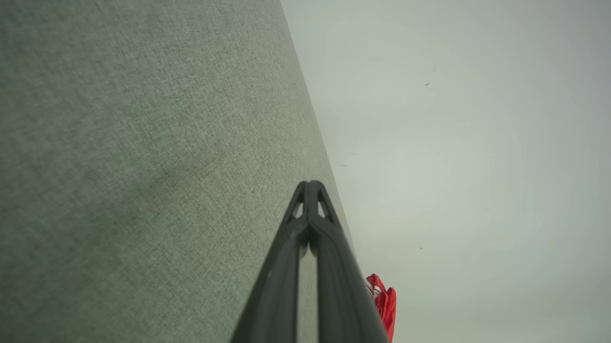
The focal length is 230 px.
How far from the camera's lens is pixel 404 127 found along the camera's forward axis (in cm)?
43.0

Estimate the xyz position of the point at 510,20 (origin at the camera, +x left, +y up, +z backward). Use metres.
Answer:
(-0.326, 0.256, -0.338)

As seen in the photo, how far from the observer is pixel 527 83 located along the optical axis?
0.368 m

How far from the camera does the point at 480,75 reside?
14.64 inches

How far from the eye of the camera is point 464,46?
36.5cm

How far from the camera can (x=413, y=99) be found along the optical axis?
0.410 m

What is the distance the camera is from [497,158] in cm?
42.2

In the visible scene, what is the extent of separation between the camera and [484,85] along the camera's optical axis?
14.80 inches

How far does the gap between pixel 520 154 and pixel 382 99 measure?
28.5cm

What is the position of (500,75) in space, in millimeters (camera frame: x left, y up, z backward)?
(-328, 178, -367)

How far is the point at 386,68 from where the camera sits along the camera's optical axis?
1.326 ft

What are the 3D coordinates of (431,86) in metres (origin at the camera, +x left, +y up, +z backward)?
(-0.223, 0.167, -0.397)

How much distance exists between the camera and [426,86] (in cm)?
39.8
